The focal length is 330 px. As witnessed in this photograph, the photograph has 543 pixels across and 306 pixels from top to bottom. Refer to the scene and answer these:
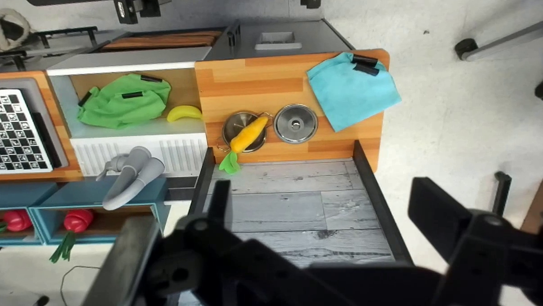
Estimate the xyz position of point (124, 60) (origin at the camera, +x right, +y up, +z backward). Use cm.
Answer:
(-33.2, 20.8, -74.1)

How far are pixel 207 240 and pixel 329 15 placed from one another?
3.735 ft

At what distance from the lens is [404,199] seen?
145.3cm

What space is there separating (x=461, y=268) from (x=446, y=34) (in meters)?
1.26

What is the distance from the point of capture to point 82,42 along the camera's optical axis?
107.1cm

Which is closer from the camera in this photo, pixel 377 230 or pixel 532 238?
pixel 532 238

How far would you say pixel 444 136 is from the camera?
130.4cm

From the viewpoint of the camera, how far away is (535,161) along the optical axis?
4.414 ft

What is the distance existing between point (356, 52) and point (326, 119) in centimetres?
15.4

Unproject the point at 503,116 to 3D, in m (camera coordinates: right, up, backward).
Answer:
(0.876, 0.137, -1.258)

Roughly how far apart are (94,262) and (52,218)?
1183mm

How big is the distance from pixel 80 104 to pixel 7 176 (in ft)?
0.80

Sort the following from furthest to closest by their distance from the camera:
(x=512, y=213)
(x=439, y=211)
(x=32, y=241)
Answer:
(x=512, y=213)
(x=32, y=241)
(x=439, y=211)

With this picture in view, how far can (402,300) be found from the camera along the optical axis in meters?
0.08

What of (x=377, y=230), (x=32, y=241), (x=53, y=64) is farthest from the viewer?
(x=53, y=64)

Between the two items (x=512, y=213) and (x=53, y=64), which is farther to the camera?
(x=512, y=213)

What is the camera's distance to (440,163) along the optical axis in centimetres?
136.0

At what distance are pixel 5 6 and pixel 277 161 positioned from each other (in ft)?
3.72

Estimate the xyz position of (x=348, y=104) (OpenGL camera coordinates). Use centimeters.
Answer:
(15.9, 9.9, -68.0)

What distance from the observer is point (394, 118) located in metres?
1.28

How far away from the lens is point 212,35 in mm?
994

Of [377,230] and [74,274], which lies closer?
[377,230]

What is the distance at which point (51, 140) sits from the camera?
766mm
